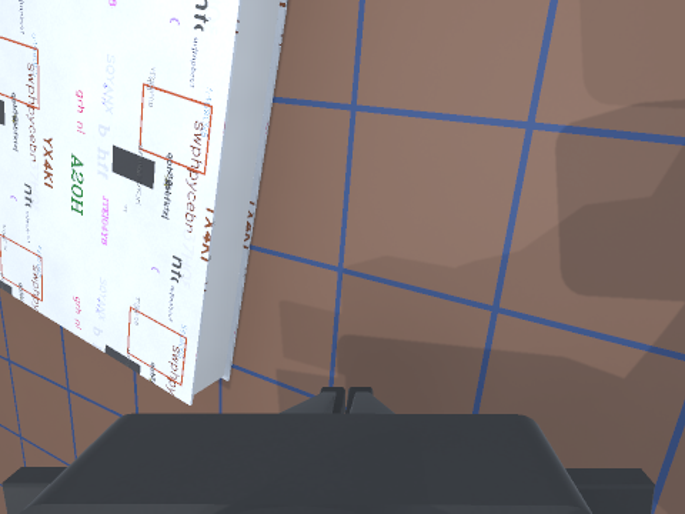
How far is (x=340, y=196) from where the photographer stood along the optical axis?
142 millimetres

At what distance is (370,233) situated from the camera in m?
0.14

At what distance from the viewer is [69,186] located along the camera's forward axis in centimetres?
17.3

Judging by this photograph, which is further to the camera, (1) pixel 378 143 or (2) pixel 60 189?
(2) pixel 60 189

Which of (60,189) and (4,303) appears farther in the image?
(4,303)

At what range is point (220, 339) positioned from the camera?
6.83 inches

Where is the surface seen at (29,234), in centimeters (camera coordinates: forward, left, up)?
(19.2, 12.3, 0.9)

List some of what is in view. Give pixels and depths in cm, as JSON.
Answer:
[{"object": "book", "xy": [104, 164], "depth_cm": 16.1}]

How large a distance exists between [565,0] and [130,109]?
0.13 metres

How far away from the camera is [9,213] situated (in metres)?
0.20

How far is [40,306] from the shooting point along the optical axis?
0.658ft

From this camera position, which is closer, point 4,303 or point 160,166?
point 160,166

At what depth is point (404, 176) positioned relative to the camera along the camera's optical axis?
13.1 centimetres

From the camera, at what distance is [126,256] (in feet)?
0.55

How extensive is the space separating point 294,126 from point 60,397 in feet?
0.66

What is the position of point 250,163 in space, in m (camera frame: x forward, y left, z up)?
(0.152, 0.029, 0.030)

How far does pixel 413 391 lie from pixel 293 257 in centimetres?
5.9
